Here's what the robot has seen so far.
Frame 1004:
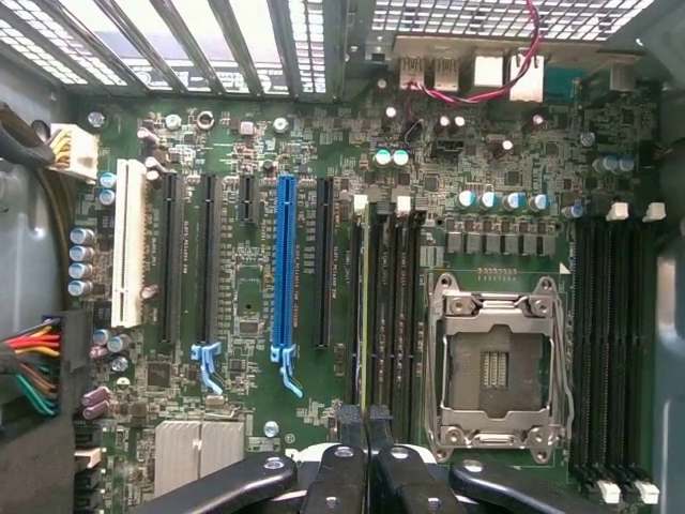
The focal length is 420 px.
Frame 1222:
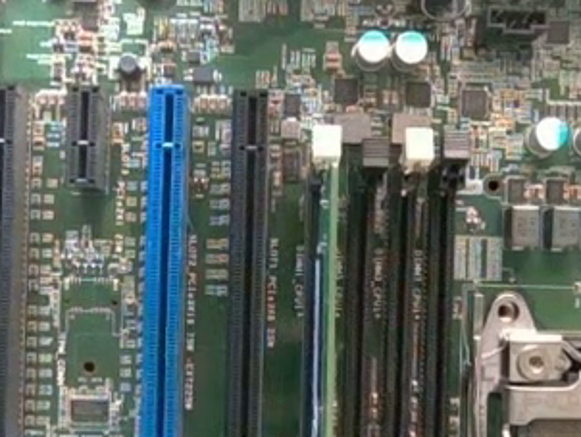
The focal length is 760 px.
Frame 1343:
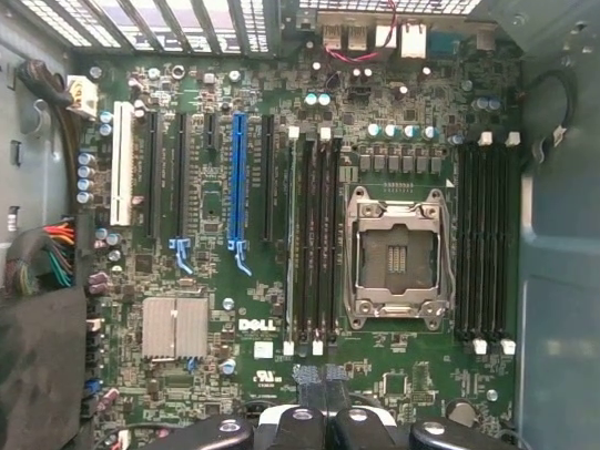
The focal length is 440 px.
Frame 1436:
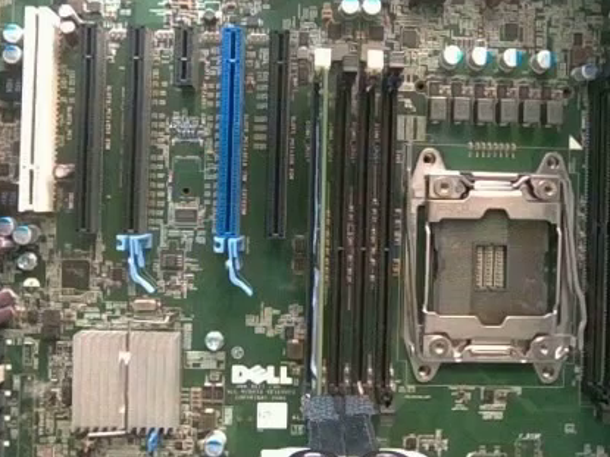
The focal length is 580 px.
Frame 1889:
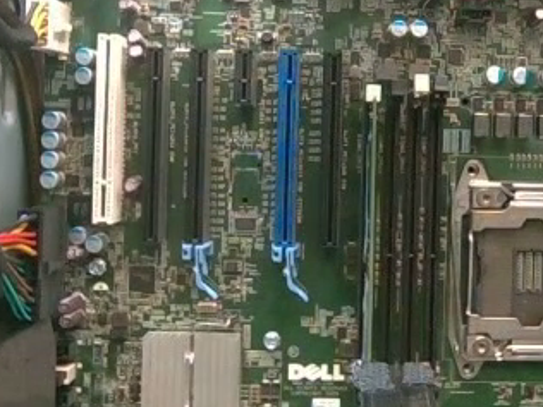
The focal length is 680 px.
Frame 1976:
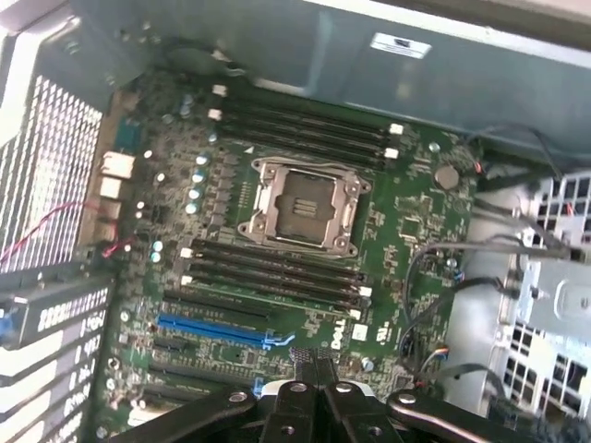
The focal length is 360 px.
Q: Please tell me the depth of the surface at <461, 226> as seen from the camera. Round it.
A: Around 32 cm.
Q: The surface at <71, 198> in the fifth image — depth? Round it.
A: About 33 cm from the camera.
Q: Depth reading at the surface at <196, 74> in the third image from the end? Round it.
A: 25 cm, roughly.
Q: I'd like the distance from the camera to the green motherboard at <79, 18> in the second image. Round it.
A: 20 cm.
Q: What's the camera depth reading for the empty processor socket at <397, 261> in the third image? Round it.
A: The camera is 32 cm from the empty processor socket at <397, 261> in the third image.
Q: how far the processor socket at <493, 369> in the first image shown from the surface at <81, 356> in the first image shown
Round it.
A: The distance is about 22 cm.
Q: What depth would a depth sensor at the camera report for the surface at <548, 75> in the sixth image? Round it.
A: The depth is 20 cm.
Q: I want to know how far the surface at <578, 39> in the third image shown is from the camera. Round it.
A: It's about 25 cm away.
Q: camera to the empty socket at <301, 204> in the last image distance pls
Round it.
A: It's roughly 31 cm from the lens.
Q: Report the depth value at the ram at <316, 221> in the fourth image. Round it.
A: Somewhere near 24 cm.
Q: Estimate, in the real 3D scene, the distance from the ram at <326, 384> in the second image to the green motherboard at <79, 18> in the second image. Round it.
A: Best guess: 11 cm.
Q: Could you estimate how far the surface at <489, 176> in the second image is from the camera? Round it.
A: Looks like 20 cm.
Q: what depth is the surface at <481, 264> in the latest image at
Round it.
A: I'd say 33 cm.
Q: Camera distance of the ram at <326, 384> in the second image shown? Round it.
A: Estimated at 18 cm.
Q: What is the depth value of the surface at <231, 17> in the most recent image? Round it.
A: Close to 21 cm.
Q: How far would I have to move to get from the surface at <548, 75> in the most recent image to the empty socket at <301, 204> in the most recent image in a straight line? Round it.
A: Best guess: 19 cm.
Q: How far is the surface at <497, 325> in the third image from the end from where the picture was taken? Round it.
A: About 26 cm from the camera.
